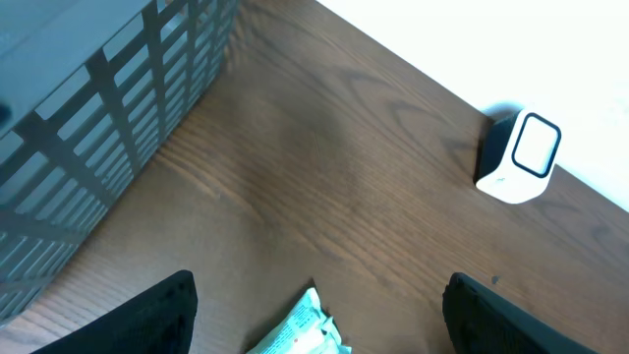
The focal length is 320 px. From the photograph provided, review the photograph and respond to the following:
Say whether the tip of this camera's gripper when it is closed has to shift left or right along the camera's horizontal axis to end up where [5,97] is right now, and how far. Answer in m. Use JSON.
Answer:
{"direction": "left", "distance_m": 0.086}

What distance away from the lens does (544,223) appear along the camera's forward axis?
0.532 m

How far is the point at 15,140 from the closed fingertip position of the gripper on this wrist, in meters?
0.121

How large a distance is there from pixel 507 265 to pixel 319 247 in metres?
0.303

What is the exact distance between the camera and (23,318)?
28.1 cm

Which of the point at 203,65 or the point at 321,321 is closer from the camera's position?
the point at 203,65

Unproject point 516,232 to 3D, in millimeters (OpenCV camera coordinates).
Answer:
(318, 88, 504)

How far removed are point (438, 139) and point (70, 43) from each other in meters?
0.488

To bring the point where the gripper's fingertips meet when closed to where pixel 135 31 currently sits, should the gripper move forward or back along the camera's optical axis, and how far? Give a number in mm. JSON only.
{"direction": "forward", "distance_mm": 51}

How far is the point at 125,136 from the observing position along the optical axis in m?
0.212

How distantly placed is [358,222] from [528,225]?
30.9 centimetres

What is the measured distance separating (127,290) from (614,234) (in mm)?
786

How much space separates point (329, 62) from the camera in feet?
1.560

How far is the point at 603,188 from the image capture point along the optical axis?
59.1cm

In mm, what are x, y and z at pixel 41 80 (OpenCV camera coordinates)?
(-81, -29, 93)

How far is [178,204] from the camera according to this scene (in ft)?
1.148

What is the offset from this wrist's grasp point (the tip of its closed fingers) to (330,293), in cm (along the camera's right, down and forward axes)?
(1.7, 10.4, 28.3)

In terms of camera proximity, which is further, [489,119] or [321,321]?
[489,119]

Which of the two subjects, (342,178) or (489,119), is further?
(489,119)

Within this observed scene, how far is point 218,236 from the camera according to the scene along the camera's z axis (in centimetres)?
35.5

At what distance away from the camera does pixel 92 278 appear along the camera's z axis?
305 mm

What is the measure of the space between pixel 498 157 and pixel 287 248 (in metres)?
0.334

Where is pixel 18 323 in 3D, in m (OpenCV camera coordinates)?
(-0.263, 0.128, 0.279)

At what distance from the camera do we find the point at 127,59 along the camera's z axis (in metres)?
0.155

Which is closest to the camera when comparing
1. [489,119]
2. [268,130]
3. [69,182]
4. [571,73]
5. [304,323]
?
[69,182]

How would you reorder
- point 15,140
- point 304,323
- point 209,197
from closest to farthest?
point 15,140
point 304,323
point 209,197

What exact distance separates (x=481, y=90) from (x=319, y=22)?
0.285m
